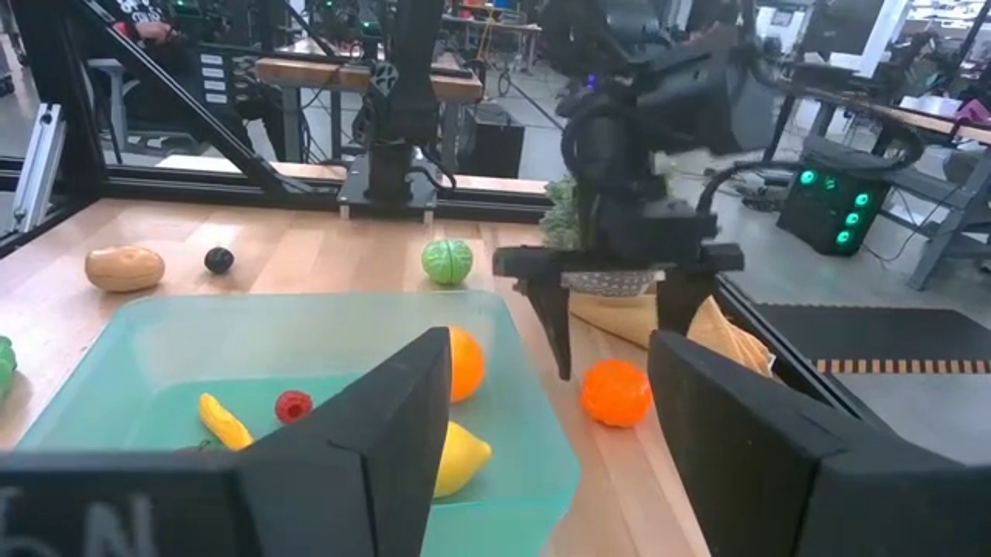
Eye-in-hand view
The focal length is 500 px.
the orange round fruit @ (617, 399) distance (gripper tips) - 0.269 metres.
